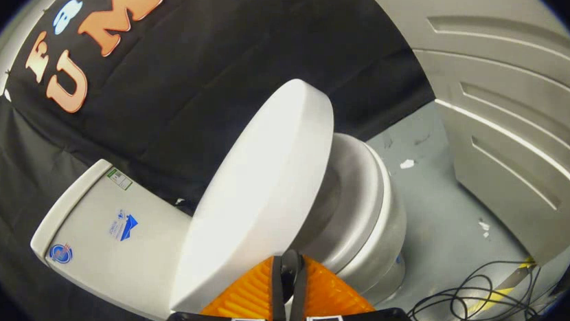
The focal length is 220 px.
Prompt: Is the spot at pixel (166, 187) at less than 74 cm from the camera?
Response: No

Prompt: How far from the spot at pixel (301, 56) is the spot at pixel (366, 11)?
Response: About 39.5 cm

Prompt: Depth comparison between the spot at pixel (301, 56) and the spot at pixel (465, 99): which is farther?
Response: The spot at pixel (301, 56)

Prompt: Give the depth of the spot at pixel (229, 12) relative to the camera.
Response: About 67.1 cm

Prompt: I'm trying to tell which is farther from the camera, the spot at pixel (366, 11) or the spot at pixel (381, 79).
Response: The spot at pixel (381, 79)

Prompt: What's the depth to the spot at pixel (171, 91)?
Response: About 82.1 cm

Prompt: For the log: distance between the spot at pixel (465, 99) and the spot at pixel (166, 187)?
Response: About 130.5 cm

